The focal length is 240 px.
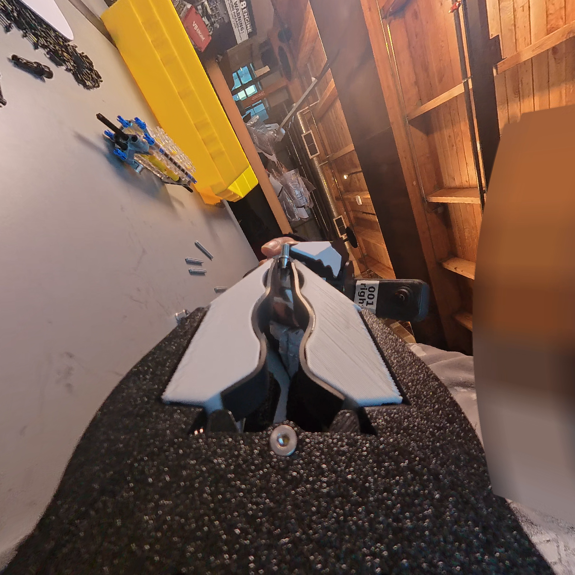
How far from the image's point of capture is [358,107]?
3470 mm

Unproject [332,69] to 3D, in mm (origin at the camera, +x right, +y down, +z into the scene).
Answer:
(649, -3123, 3448)

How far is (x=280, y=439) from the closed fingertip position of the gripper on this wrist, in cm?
11.1

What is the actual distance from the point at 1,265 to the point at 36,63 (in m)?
0.164

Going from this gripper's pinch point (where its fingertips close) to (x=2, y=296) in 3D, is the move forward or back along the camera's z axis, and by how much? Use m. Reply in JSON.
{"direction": "back", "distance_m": 0.063}

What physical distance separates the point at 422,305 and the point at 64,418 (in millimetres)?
277

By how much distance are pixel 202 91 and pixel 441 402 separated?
0.482 metres

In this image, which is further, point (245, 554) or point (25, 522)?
point (25, 522)

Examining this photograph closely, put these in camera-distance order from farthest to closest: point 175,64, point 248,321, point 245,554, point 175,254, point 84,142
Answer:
1. point 175,64
2. point 175,254
3. point 84,142
4. point 248,321
5. point 245,554

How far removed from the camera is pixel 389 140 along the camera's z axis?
3688mm

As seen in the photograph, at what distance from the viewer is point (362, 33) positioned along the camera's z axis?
3.244m

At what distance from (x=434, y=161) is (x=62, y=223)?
487.2 centimetres

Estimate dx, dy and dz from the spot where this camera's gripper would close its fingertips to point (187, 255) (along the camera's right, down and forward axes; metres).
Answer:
(-0.110, -0.020, 0.113)

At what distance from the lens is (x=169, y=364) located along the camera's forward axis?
0.073m

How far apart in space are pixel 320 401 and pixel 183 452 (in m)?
0.038

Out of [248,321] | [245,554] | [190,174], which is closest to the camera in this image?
[245,554]

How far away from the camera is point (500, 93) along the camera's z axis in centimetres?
250.0

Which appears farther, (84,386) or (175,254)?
(175,254)

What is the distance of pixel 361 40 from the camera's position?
128.98 inches

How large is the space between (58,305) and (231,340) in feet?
0.289

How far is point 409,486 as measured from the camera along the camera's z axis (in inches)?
1.79

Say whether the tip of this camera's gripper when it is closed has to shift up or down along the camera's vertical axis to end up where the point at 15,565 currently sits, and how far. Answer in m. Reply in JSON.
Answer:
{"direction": "down", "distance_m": 0.060}

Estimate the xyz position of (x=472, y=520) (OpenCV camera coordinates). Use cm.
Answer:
(3.2, 4.0, 4.2)

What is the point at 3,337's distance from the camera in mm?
85

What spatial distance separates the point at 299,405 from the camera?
16.26 inches

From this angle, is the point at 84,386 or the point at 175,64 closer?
the point at 84,386

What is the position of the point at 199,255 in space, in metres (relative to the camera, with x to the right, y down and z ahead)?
(-0.109, -0.039, 0.298)
